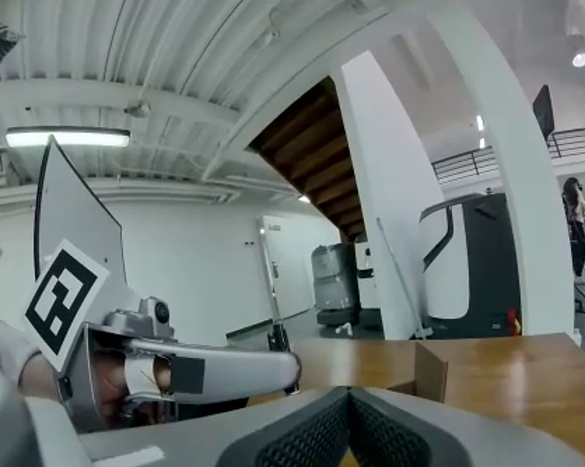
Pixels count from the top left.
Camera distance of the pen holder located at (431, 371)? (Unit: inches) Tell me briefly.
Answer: Estimated at 6.7 inches.
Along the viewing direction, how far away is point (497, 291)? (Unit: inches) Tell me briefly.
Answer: Somewhere near 32.2 inches.
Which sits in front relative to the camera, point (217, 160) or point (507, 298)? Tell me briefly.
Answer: The nearer one is point (507, 298).
